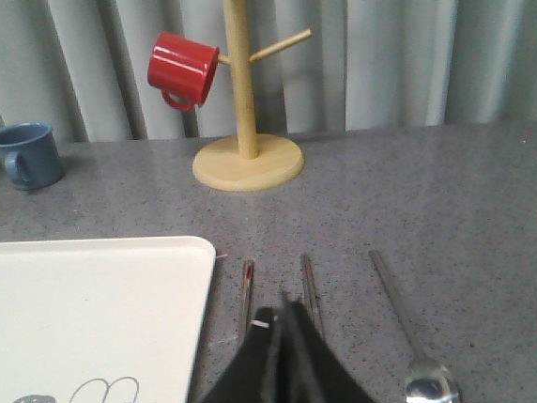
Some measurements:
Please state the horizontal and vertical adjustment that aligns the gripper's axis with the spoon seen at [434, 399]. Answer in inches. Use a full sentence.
The alignment correction needed for the spoon seen at [434, 399] in gripper coordinates is 4.1 in to the right and 6.2 in down.
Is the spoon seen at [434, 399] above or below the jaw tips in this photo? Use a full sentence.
The spoon seen at [434, 399] appears below the jaw tips in the photo.
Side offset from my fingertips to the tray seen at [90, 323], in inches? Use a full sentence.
With respect to the gripper tips, the lateral displacement of the tray seen at [90, 323] is 6.3 in to the left.
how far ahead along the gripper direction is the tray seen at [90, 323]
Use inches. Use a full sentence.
To be level with the tray seen at [90, 323], the gripper must still advance 9.3 in.
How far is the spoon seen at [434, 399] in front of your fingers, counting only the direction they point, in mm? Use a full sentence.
The axial distance from the jaws to the spoon seen at [434, 399] is 155 mm.
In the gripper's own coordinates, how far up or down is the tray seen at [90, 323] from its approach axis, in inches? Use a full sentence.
The up/down move of the end effector in its own frame that lines it up with the tray seen at [90, 323] is 6.0 in down.
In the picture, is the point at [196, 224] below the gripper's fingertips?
No.
